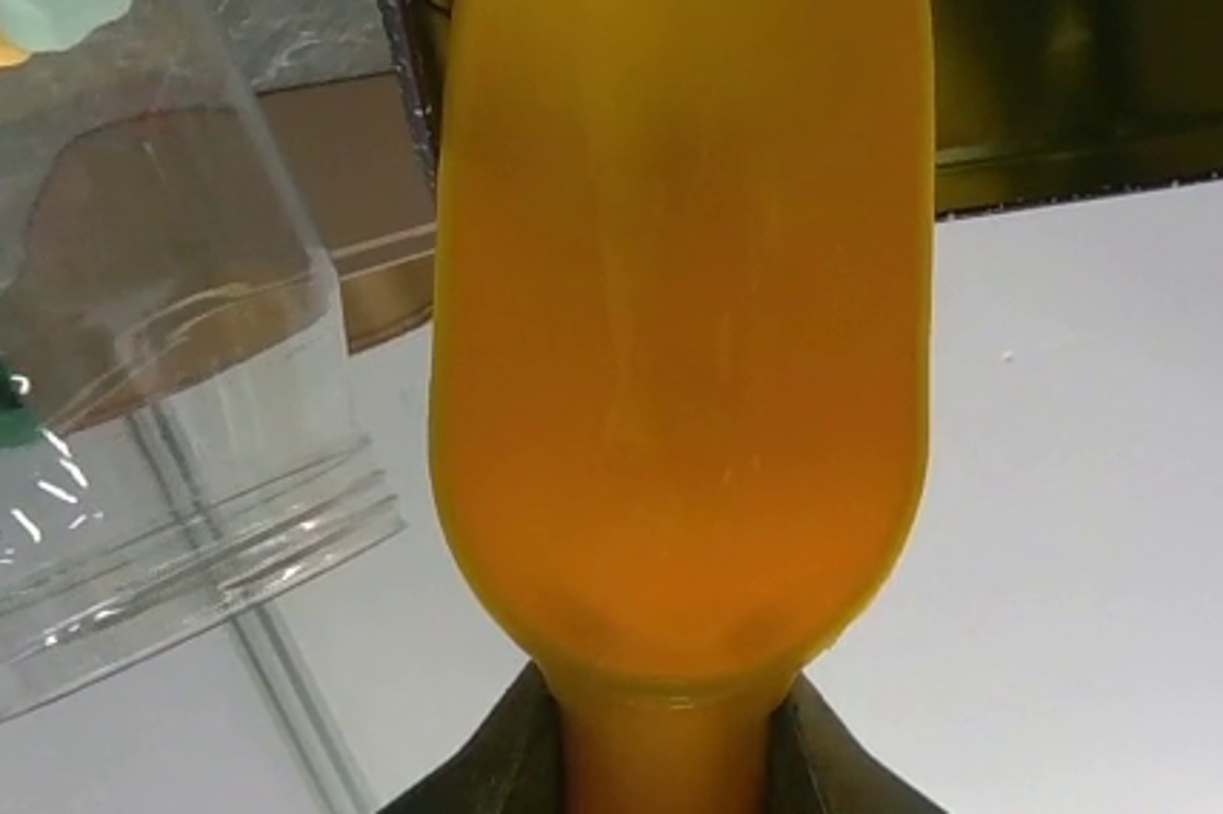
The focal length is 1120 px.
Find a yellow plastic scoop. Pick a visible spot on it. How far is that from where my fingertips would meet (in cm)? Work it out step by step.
Where the fingertips would meet: pixel (666, 659), depth ~ 14.9 cm
Yellow plastic scoop: pixel (690, 172), depth ~ 11.4 cm
Ahead = object depth - fingertip depth = 11.4 - 14.9 = -3.5 cm
Right of the fingertips ~ 0.3 cm
Down from the fingertips ~ -5.4 cm
Total distance = sqrt(ahead**2 + right**2 + down**2) = sqrt((-3.5)**2 + 0.3**2 + (-5.4)**2) = 6.4 cm
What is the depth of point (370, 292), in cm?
54.4
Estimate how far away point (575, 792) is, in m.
0.118
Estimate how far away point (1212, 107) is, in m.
0.219
